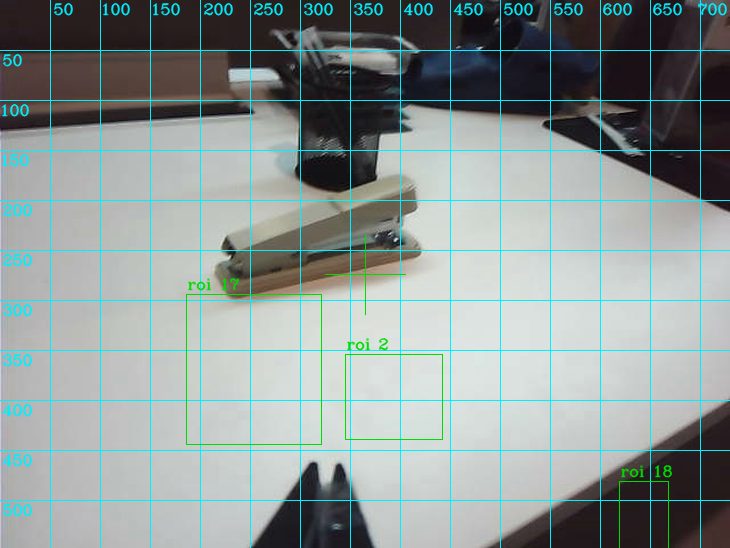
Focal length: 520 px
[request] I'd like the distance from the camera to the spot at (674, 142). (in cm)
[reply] 69.5cm
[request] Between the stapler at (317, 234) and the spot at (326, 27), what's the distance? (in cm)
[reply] 53.6cm
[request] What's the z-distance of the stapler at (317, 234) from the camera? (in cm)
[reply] 36.0cm
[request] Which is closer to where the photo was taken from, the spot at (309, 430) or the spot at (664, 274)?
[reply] the spot at (309, 430)
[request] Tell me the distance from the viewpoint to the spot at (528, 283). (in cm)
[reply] 40.0cm
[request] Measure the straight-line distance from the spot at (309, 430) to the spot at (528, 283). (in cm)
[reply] 21.6cm
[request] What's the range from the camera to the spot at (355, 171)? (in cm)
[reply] 49.7cm
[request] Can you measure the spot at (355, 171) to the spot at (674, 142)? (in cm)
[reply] 47.0cm
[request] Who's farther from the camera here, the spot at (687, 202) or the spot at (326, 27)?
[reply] the spot at (326, 27)
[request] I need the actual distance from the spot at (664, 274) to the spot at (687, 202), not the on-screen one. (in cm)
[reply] 18.5cm
